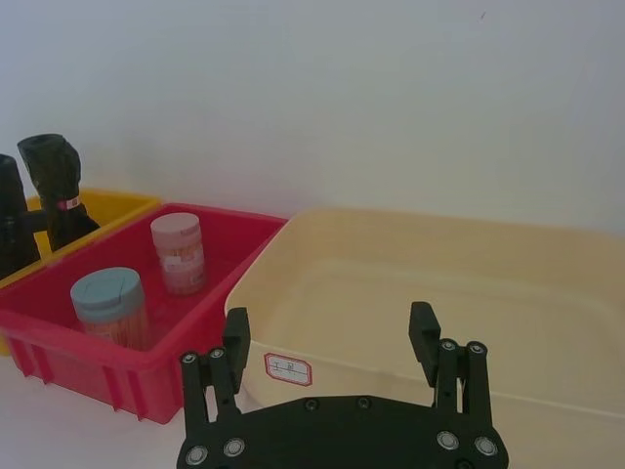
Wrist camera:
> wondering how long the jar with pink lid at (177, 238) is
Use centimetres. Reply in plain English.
The length of the jar with pink lid at (177, 238) is about 8.9 centimetres.
